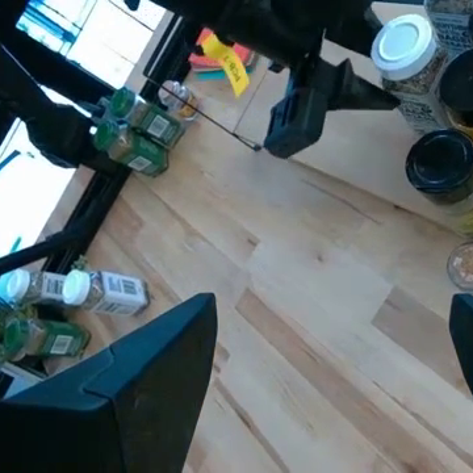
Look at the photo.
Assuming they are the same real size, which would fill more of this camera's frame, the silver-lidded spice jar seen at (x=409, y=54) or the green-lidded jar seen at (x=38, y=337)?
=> the silver-lidded spice jar
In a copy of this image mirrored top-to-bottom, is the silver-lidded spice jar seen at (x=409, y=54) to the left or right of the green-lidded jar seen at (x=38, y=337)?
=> right
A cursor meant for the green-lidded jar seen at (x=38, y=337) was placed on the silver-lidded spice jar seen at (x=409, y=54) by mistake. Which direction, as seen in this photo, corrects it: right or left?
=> left
